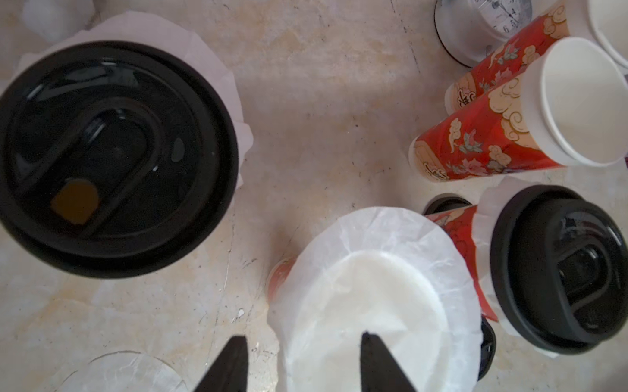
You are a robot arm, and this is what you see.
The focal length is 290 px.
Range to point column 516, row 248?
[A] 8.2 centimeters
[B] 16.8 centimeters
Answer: B
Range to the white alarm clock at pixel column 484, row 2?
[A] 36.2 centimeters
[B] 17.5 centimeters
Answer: A
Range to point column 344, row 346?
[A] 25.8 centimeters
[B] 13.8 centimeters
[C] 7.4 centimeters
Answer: B
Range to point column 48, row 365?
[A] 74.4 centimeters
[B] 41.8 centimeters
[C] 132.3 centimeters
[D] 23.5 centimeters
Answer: D
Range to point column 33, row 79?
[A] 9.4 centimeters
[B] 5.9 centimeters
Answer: A
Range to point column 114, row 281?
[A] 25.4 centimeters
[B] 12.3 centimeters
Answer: A
